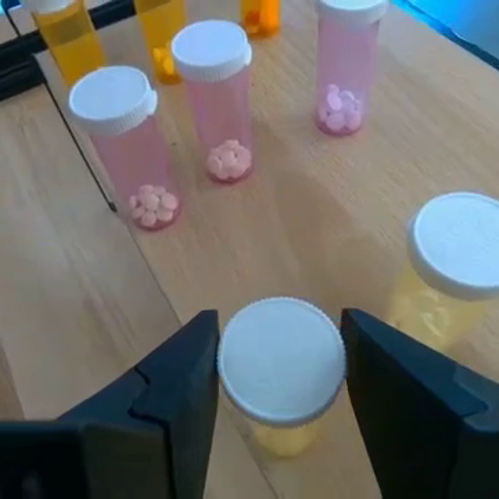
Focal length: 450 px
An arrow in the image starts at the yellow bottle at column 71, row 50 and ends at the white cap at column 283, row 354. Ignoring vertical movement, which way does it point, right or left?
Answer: Right
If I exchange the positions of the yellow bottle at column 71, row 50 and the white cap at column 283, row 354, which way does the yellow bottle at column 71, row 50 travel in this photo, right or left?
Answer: Right
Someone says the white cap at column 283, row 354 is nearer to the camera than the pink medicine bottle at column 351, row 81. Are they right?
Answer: Yes
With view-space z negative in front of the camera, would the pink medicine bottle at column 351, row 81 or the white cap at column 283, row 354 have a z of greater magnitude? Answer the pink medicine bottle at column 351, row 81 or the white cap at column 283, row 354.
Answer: The pink medicine bottle
